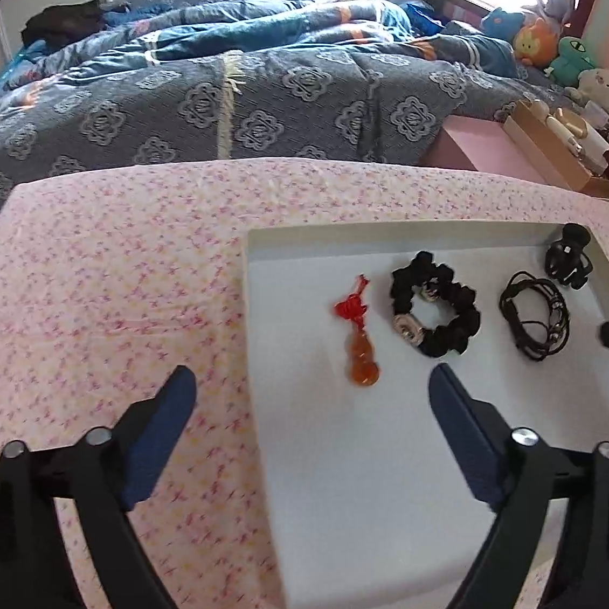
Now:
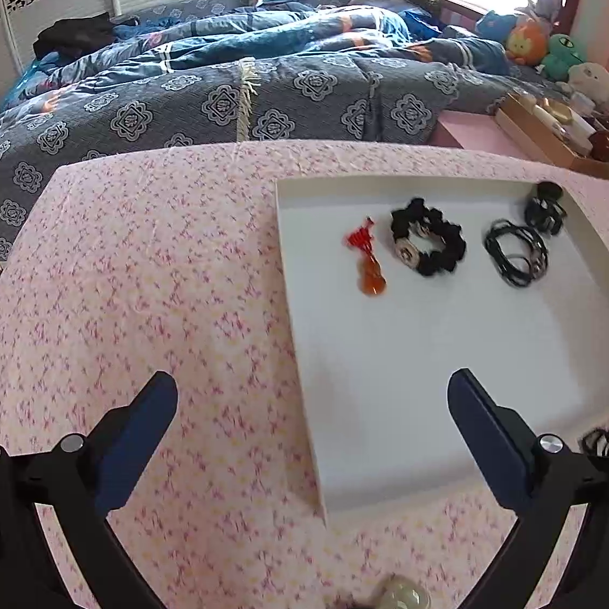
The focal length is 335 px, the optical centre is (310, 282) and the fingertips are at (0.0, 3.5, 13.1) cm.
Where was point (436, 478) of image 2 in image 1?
[415, 587]
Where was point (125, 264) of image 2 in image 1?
[72, 328]
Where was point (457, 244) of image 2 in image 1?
[470, 318]
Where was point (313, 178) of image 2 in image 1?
[294, 223]
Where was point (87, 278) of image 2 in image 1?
[34, 342]
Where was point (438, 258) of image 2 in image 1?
[446, 334]
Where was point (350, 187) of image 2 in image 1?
[340, 234]
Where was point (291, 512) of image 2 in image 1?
out of view
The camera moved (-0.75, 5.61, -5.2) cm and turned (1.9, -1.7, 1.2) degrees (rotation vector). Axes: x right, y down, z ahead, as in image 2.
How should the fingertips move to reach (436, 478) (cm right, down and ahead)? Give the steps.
Match in image 1: (415, 587)
Lens distortion: too large to triangulate
Depth ~ 16.8 cm
Right of the camera ~ 7.7 cm
Down from the camera ~ 12.0 cm
Offset = (right, down, depth) - fingertips = (7.7, 12.0, 16.8) - (0.0, 3.5, 13.1) = (7.7, 8.5, 3.7) cm
Between the fingers? no
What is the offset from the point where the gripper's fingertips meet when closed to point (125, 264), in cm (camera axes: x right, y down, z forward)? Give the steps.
Match in image 1: (72, 328)
Lens distortion: too large to triangulate
Depth ~ 24.2 cm
Right of the camera ~ -15.1 cm
Down from the camera ~ -1.5 cm
Offset = (right, down, depth) - fingertips = (-15.1, -1.5, 24.2) - (0.0, 3.5, 13.1) = (-15.1, -5.0, 11.1) cm
Between the fingers? no
